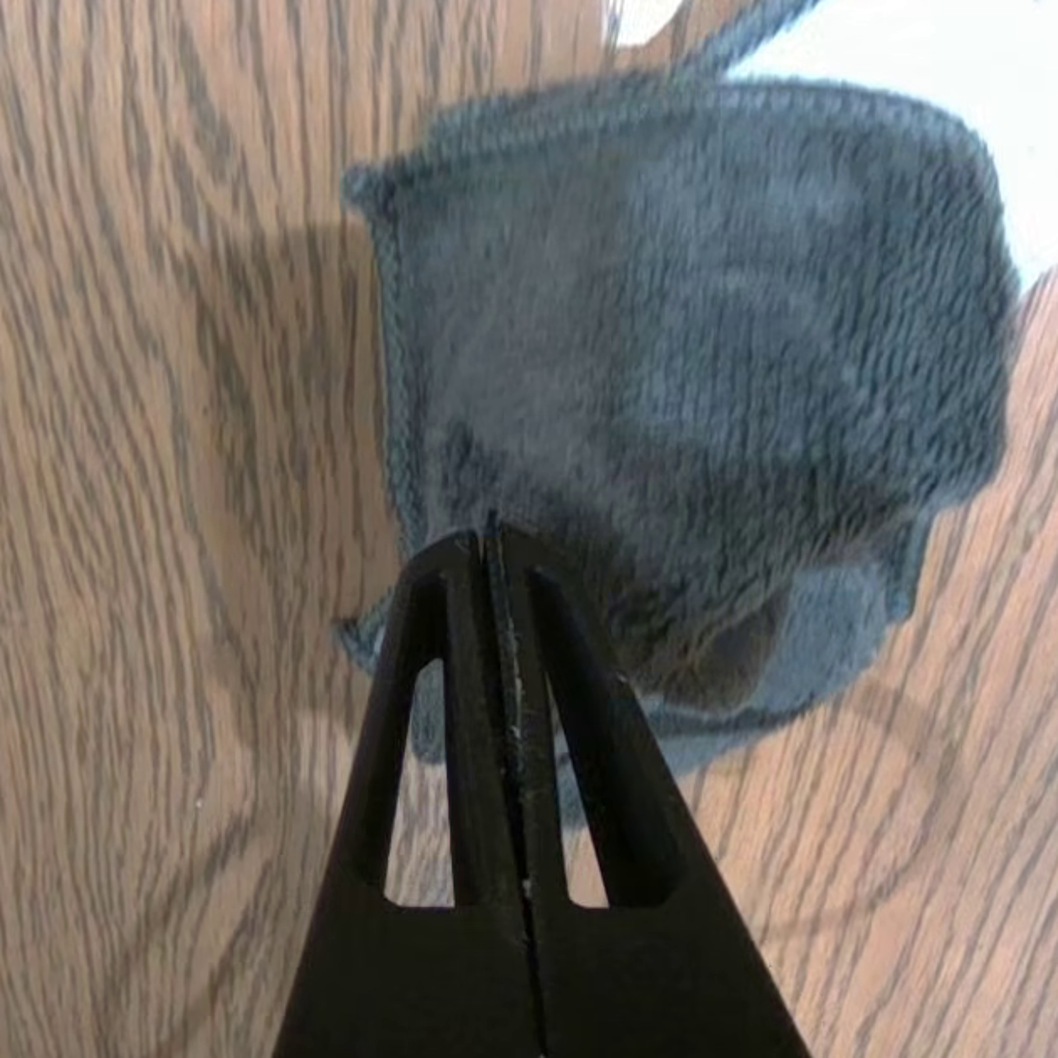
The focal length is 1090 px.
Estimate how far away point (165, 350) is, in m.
0.205
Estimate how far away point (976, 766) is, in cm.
22.8
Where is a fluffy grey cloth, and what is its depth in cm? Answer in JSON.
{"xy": [568, 237], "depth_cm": 16.6}
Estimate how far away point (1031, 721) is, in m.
0.222
